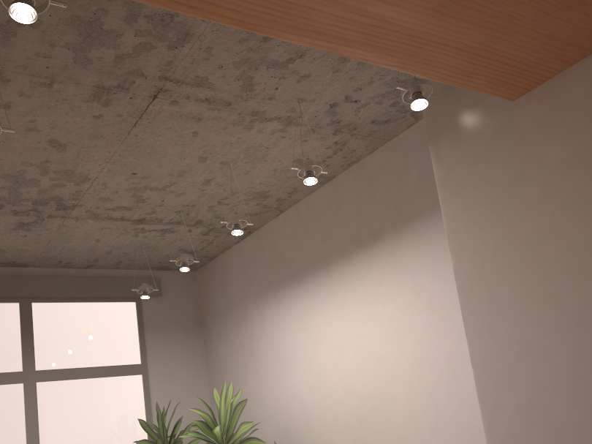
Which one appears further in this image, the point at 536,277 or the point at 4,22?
the point at 4,22

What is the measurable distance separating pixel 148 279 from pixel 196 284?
0.51 meters

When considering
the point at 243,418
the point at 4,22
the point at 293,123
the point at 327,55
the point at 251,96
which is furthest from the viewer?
the point at 243,418

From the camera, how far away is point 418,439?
3773 mm

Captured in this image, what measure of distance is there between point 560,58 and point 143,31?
166 cm

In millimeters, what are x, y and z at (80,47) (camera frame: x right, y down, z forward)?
(-918, -736, 2872)

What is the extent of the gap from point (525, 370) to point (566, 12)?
1236 mm

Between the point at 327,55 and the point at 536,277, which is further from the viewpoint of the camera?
the point at 327,55

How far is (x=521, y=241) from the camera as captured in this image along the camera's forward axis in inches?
96.0

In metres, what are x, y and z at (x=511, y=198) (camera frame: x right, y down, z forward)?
(0.83, -0.09, 2.50)

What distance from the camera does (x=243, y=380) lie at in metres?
5.60

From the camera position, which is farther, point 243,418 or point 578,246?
point 243,418

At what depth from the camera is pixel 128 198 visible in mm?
4510

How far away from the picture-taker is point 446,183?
2.79 m

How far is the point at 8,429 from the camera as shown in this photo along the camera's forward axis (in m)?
5.11

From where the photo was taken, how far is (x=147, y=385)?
5.84 m

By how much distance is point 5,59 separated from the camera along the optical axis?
2.88 metres

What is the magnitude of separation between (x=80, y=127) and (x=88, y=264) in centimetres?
257

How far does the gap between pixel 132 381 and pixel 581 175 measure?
4606 millimetres

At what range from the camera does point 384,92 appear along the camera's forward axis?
3.59m

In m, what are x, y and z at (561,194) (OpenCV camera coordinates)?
(0.95, -0.10, 2.31)

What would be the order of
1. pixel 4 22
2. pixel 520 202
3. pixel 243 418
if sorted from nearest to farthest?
pixel 520 202 → pixel 4 22 → pixel 243 418

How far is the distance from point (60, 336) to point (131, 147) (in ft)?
8.34
